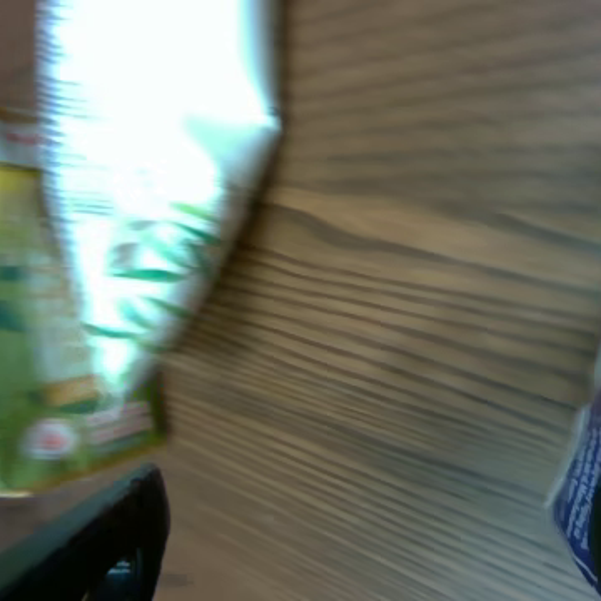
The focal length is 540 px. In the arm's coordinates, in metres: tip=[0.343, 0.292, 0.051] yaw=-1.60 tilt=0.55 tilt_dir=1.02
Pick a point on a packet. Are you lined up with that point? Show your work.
Packet: at (34, 426)
Going straight down, the gripper lands at: (482, 393)
Offset right in the picture ≈ -0.140 m
Offset up in the picture ≈ -0.023 m
Picture right, in the arm's axes = (cos(yaw), sin(yaw)) = (cos(-1.60), sin(-1.60)) = (-0.029, -1.000)
Picture up, in the arm's axes = (-sin(yaw), cos(yaw)) = (1.000, -0.029)
Move = offset right * picture right + offset up * picture up = -0.140 * (-0.029, -1.000) + (-0.023) * (1.000, -0.029) = (-0.019, 0.141) m
New position = tip + move = (0.343, 0.292) + (-0.019, 0.141) = (0.324, 0.433) m
Length of the move = sqrt((-0.019)^2 + 0.141^2) = 0.142 m
Lined up (within 0.02 m)? 0.142 >= 0.02, so no
